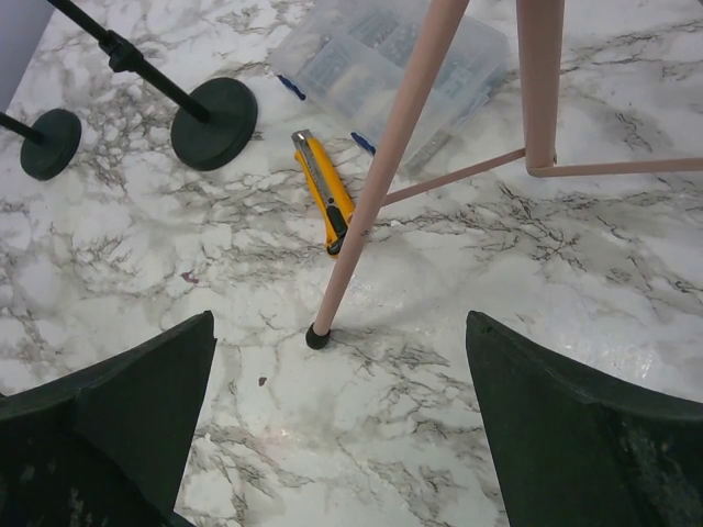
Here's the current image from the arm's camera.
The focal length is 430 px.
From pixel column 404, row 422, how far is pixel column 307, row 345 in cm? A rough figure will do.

11 cm.

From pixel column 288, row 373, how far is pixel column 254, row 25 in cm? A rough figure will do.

42 cm.

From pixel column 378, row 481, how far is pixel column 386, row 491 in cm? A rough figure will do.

1 cm.

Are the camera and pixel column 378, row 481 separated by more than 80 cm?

No.

